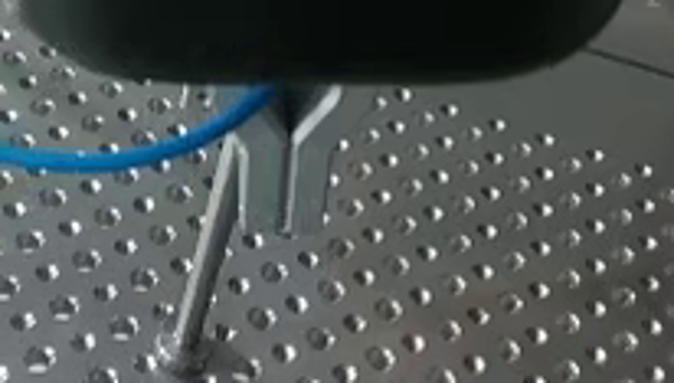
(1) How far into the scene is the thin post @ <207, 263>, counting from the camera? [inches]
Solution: ~10.7 inches
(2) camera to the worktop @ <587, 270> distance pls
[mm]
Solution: ~379 millimetres
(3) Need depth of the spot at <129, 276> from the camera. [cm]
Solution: ~32.1 centimetres
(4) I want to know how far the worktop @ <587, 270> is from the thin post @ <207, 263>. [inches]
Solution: ~6.5 inches
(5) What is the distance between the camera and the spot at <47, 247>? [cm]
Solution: ~32.0 centimetres
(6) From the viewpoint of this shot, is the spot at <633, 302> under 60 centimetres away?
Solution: yes
